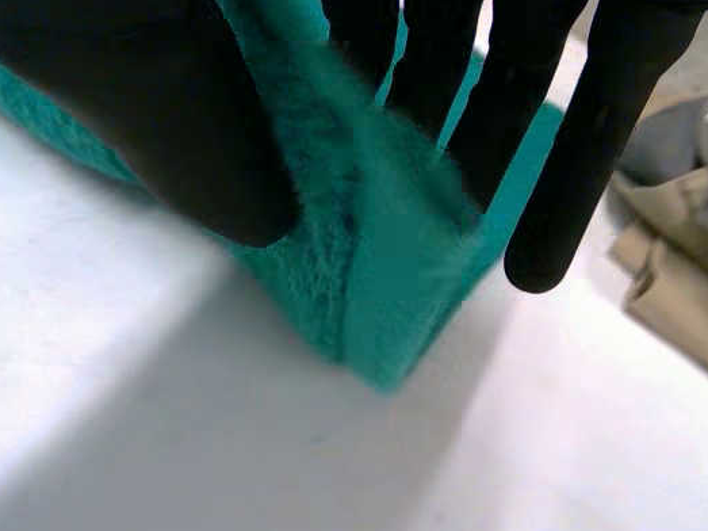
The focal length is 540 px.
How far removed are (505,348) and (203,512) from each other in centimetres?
11.7

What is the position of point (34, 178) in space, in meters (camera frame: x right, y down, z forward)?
(-0.095, -0.026, 0.161)

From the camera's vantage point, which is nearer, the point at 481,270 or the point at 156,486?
the point at 156,486

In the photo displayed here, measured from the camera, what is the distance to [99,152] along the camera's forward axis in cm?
15.8

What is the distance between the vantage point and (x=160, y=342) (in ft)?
0.49

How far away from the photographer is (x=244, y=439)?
0.466 ft

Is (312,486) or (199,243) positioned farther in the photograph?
(199,243)

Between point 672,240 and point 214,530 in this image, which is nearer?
point 214,530

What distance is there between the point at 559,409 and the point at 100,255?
159 millimetres

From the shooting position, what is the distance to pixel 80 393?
0.14 m

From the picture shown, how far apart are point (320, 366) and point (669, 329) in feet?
0.54

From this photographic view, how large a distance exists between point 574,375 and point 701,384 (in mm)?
69

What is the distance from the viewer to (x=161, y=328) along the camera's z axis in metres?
0.15

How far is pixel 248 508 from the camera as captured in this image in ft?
0.44

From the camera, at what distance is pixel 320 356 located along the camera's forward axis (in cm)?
16.3

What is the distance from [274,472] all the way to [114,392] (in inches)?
1.81

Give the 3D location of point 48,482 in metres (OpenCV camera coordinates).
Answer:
(-0.070, 0.050, 0.122)

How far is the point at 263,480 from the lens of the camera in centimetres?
13.8

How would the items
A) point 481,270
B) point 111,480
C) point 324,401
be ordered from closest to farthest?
1. point 111,480
2. point 324,401
3. point 481,270

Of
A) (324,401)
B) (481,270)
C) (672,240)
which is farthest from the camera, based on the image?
(672,240)

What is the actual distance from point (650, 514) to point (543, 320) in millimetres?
76

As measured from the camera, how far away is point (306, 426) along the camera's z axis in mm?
150

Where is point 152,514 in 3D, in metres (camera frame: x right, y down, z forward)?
(-0.048, 0.059, 0.126)
